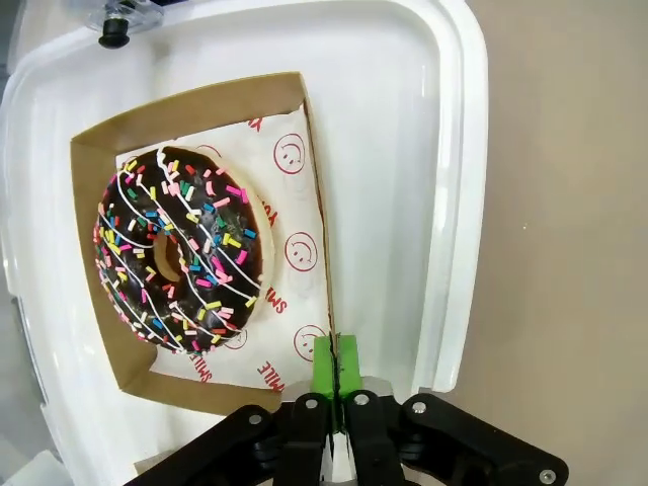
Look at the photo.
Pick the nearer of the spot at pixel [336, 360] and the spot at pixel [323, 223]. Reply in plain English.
For the spot at pixel [336, 360] versus the spot at pixel [323, 223], closer to the camera is the spot at pixel [336, 360].
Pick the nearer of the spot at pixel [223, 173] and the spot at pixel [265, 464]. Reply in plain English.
For the spot at pixel [223, 173] versus the spot at pixel [265, 464], closer to the camera is the spot at pixel [265, 464].
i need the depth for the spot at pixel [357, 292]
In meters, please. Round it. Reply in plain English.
From the lens, the spot at pixel [357, 292] is about 0.17m away.
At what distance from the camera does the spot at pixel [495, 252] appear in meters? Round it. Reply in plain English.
Judging by eye, the spot at pixel [495, 252] is 0.16m from the camera.
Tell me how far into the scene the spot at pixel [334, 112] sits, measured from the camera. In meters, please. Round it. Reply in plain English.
The depth of the spot at pixel [334, 112] is 0.16m.
